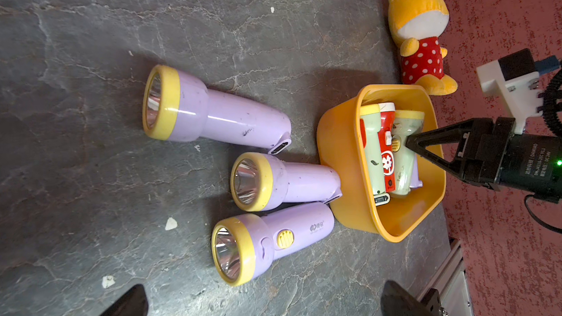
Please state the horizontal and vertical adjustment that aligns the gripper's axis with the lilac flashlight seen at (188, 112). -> left: 4.8 cm and up: 4.6 cm
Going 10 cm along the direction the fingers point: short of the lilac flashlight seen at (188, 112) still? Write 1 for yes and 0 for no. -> 0
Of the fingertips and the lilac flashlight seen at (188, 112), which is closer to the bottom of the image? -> the fingertips
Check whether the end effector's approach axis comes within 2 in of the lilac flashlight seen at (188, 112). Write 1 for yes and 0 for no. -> 0
